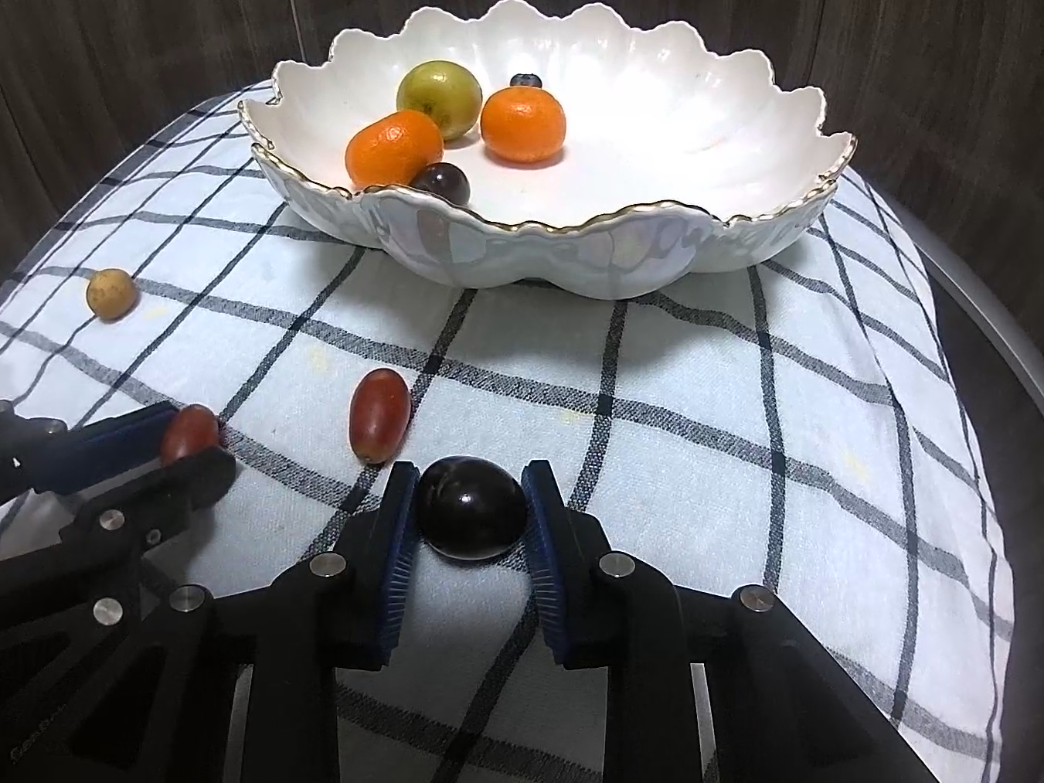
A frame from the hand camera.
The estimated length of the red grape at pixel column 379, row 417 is three centimetres.
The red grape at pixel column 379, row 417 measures two centimetres across.
